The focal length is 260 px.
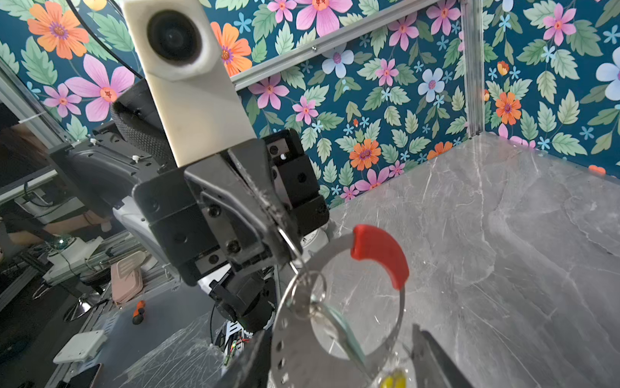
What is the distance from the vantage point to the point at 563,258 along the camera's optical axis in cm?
37.9

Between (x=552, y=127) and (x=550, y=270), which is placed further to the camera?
(x=552, y=127)

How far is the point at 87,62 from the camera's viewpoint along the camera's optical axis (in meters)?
0.60

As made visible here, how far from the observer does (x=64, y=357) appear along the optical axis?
0.68m

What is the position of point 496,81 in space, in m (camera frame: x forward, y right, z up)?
(0.673, 0.531, 0.300)

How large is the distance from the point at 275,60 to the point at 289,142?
0.51 meters

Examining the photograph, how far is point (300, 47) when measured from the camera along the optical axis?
627 millimetres

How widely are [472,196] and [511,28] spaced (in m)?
0.40

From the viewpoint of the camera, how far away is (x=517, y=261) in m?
0.41

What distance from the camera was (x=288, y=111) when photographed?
2.322 ft

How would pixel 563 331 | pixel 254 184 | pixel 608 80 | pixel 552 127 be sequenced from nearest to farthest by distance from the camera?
pixel 254 184 → pixel 563 331 → pixel 608 80 → pixel 552 127

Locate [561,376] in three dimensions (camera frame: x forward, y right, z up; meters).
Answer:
(0.280, 0.313, -0.214)

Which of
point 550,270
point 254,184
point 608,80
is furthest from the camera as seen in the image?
point 608,80

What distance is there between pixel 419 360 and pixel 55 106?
2.677ft

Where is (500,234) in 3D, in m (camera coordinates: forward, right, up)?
(0.463, 0.376, -0.075)

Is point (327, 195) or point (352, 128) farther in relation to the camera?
point (327, 195)

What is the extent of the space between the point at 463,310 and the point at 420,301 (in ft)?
0.22

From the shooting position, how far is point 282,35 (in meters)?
0.63

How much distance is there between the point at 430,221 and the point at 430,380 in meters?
0.55

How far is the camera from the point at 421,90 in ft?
2.43

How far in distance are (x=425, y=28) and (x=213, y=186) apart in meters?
0.77

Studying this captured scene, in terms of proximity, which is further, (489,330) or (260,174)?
(489,330)

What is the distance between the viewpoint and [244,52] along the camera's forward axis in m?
0.63
